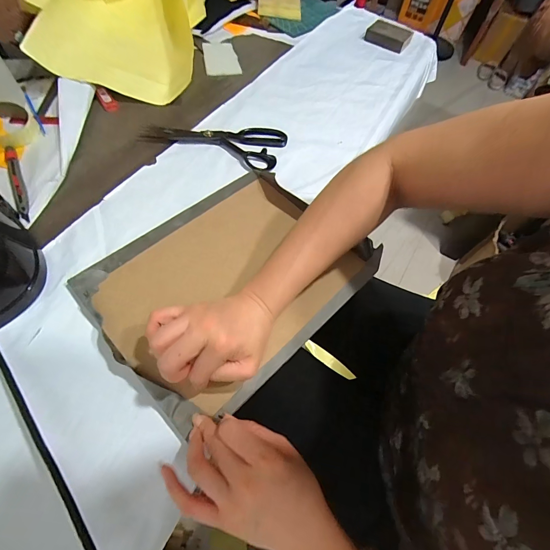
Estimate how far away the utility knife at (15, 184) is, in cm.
46.1
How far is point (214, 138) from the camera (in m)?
0.527
